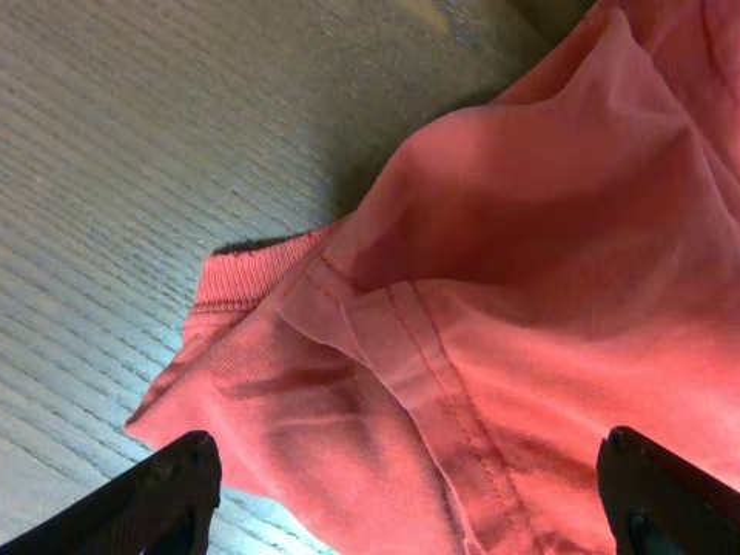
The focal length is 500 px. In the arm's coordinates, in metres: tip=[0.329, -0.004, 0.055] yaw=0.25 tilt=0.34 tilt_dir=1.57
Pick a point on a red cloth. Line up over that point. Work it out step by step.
Red cloth: at (608, 262)
Spot straight below the gripper: (392, 369)
Error right in the picture ≈ 0.061 m
Error up in the picture ≈ 0.032 m
Picture right, in the arm's axes = (cos(yaw), sin(yaw)) = (cos(0.25), sin(0.25)) = (0.969, 0.247)
Picture up, in the arm's axes = (-sin(yaw), cos(yaw)) = (-0.247, 0.969)
Move = error right * picture right + error up * picture up = 0.061 * (0.969, 0.247) + 0.032 * (-0.247, 0.969) = (0.051, 0.046) m
Target = tip + move = (0.329, -0.004) + (0.051, 0.046) = (0.380, 0.042) m
Length of the move = sqrt(0.051^2 + 0.046^2) = 0.069 m
Already lined up (within 0.02 m)? 0.069 >= 0.02, so no
